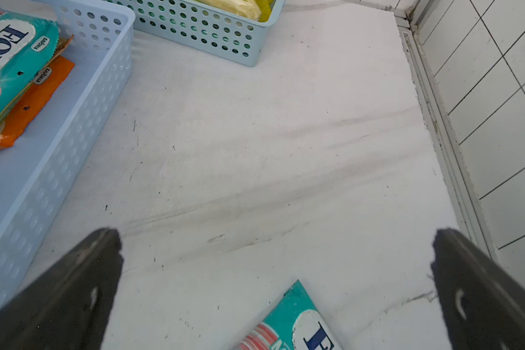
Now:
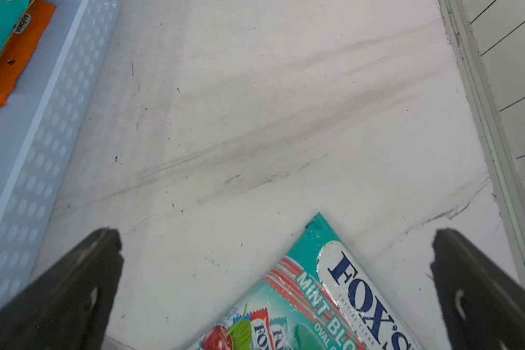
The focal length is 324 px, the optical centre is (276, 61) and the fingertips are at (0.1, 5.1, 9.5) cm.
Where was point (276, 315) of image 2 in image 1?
out of view
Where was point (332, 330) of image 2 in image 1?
out of view
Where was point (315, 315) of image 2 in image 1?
out of view
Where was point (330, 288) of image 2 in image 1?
out of view
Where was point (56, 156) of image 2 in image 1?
[53, 195]
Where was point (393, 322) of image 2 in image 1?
out of view
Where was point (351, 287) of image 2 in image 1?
out of view
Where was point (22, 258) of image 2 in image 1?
[1, 294]
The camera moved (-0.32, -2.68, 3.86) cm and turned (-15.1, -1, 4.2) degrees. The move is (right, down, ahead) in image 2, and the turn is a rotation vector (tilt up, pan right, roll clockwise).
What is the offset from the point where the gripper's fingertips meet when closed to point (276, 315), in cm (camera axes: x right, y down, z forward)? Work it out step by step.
Same point in image 1: out of view, so can't triangulate
Estimated depth ≈ 24.4 cm
Right of the camera ≈ 0.0 cm
Down from the camera ≈ 17.9 cm
From the fingertips = (right, down, depth) − fingertips = (0.0, 17.9, 24.4) − (0.1, 5.1, 9.5) = (-0.1, 12.8, 14.9) cm
Between the fingers? no
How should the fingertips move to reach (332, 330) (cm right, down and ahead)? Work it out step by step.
Same point in image 1: out of view, so can't triangulate
Estimated depth ≈ 24.5 cm
Right of the camera ≈ 4.3 cm
Down from the camera ≈ 19.1 cm
From the fingertips = (right, down, depth) − fingertips = (4.3, 19.1, 24.5) − (0.1, 5.1, 9.5) = (4.2, 14.0, 15.0) cm
Between the fingers? no
